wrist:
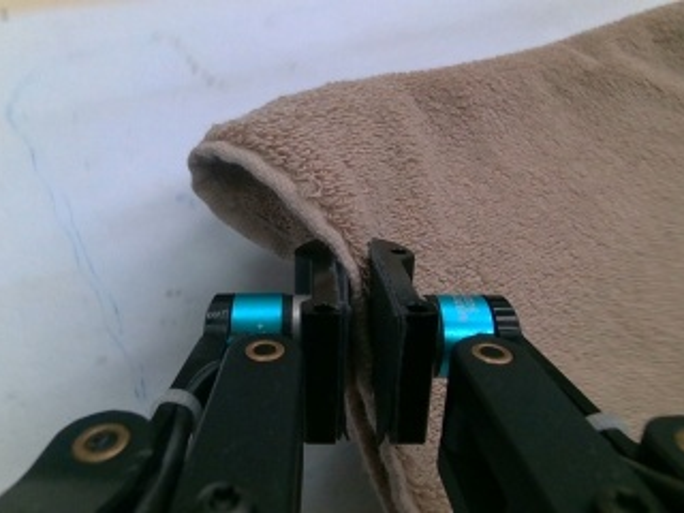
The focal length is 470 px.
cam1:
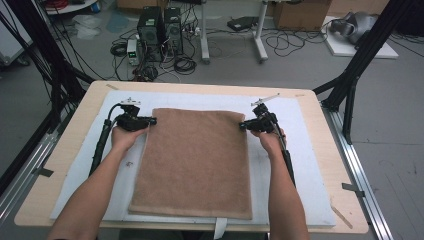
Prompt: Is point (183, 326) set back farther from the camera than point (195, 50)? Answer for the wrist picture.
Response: no

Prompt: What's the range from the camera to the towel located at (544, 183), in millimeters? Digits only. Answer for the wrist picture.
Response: 182

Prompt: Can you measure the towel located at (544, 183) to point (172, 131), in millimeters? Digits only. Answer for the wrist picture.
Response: 141

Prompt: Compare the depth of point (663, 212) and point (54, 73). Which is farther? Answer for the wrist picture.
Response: point (663, 212)

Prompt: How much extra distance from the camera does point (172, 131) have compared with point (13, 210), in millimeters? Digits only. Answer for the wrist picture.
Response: 33

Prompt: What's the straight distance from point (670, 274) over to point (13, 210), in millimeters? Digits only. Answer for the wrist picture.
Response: 224

